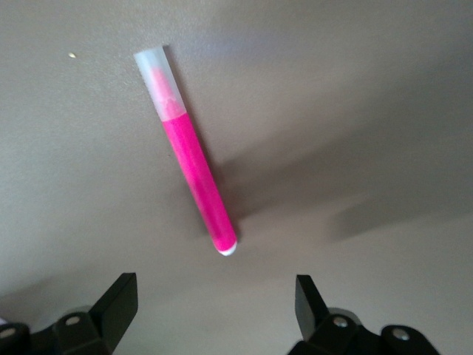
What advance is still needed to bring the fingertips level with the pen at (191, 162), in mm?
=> 10
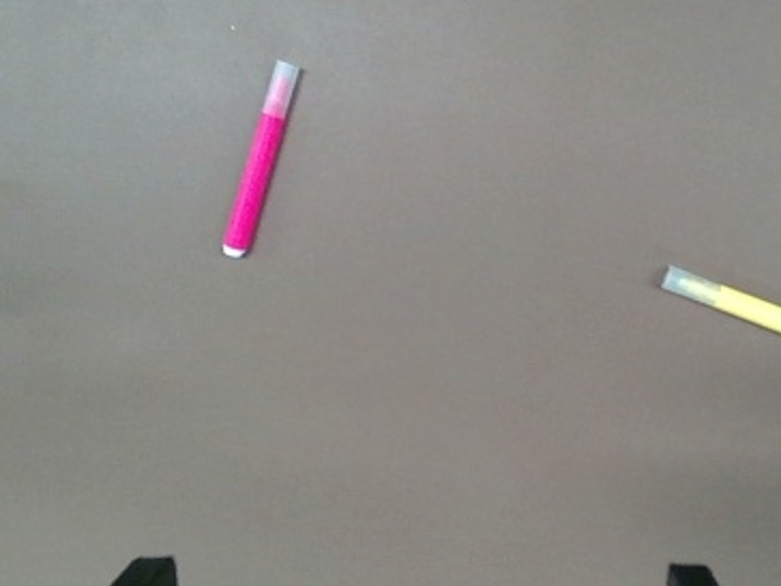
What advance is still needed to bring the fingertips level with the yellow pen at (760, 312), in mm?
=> 374
